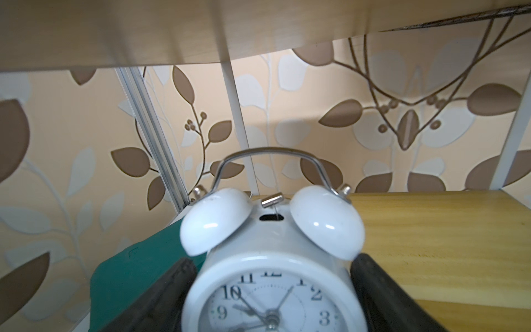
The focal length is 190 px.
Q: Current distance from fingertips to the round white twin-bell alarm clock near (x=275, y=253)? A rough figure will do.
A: From the fingertips, the distance to the round white twin-bell alarm clock near (x=275, y=253) comes to 3 centimeters.
